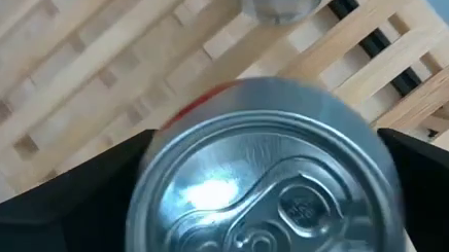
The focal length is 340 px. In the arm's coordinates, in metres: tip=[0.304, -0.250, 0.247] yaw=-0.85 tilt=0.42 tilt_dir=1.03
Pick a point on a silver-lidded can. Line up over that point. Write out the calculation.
Silver-lidded can: at (266, 184)
Spot straight below the gripper: (274, 145)
Gap right in the image ≈ 0.000 m
Gap up in the image ≈ -0.003 m
Image right, in the arm's axes = (cos(yaw), sin(yaw)) = (cos(-0.85), sin(-0.85)) = (0.660, -0.751)
Image up, in the arm's axes = (-sin(yaw), cos(yaw)) = (0.751, 0.660)
Move = gap right · image right + gap up · image up = 0.000 · (0.660, -0.751) + (-0.003) · (0.751, 0.660) = (-0.002, -0.002) m
Target = tip + move = (0.304, -0.250) + (-0.002, -0.002) = (0.302, -0.252) m
Length of the move = √((-0.002)² + (-0.002)²) = 0.003 m
Lined up before the move (within 0.02 m)? 0.003 < 0.02, so yes
